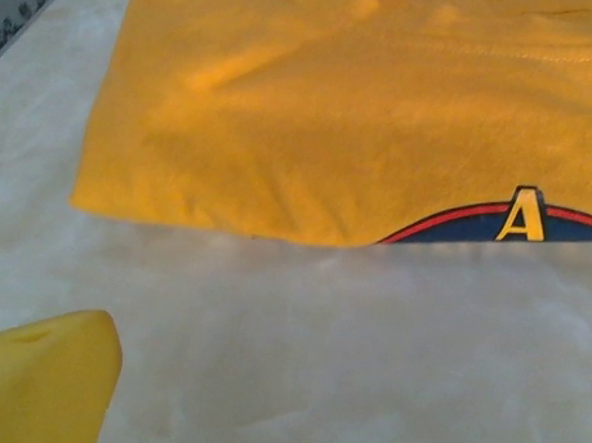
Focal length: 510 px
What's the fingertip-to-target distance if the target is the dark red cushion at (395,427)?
No dark red cushion in view.
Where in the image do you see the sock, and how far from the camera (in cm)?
Not in the image.
